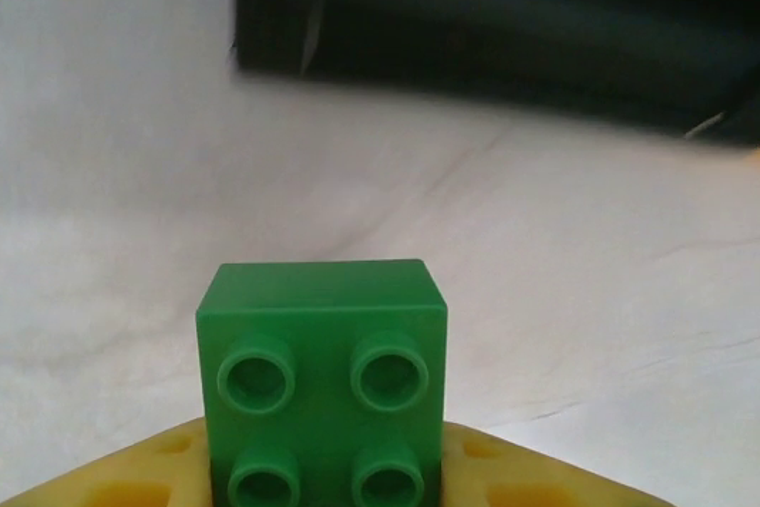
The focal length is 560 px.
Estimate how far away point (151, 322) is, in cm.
15.0
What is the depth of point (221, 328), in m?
0.069
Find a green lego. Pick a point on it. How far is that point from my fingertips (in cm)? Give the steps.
Where the fingertips would meet: at (329, 454), depth ≈ 9.3 cm
Green lego: at (322, 353), depth ≈ 6.9 cm
Ahead = object depth - fingertip depth = 6.9 - 9.3 = -2.4 cm
Right of the fingertips ≈ -0.1 cm
Down from the fingertips ≈ -2.1 cm
Distance = √(ahead² + right² + down²) = √((-2.4)² + (-0.1)² + (-2.1)²) = 3.2 cm
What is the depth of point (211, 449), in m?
0.072
